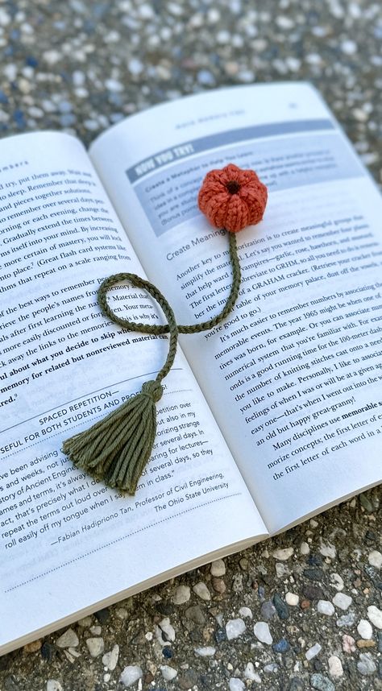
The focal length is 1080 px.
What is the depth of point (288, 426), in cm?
53.5
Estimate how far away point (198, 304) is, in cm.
56.4
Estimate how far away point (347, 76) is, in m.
0.72
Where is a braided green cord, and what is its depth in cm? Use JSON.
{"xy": [168, 308], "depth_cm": 54.8}
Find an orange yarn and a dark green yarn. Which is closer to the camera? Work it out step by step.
Orange yarn: at (232, 198), depth ≈ 57.1 cm
Dark green yarn: at (137, 414), depth ≈ 51.5 cm
Comparison: 51.5 < 57.1
Closer to the camera: dark green yarn
